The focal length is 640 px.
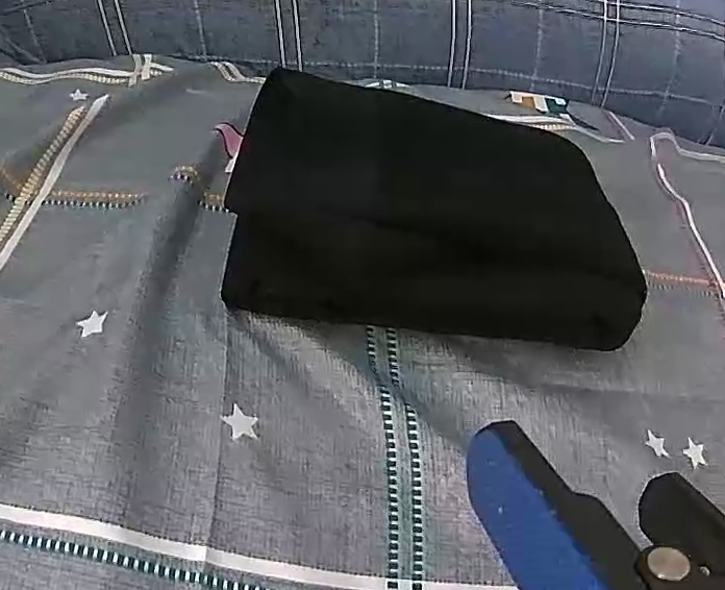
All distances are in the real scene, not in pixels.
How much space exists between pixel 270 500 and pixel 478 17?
456 mm

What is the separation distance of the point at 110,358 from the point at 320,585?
136 millimetres

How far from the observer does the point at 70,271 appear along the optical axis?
30.3 centimetres

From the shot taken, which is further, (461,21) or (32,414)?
(461,21)

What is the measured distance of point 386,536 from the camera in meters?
0.249

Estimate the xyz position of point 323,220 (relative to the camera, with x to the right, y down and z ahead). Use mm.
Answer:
(-17, -32, 279)

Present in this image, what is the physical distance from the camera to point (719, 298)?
382 mm

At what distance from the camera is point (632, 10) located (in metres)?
0.542

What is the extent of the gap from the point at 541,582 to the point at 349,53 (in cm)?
51.7

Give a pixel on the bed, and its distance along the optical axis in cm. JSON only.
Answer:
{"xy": [104, 477], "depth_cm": 23.7}

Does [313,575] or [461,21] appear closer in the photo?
[313,575]

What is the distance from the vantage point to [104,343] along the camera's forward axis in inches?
10.86

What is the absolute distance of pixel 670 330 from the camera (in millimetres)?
353

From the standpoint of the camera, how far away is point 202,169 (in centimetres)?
37.6

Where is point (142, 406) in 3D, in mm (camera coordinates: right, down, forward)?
(-93, 49, 261)

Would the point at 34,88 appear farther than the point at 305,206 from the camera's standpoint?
Yes

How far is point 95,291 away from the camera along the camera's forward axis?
11.59 inches

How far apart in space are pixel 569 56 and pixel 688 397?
1.200ft
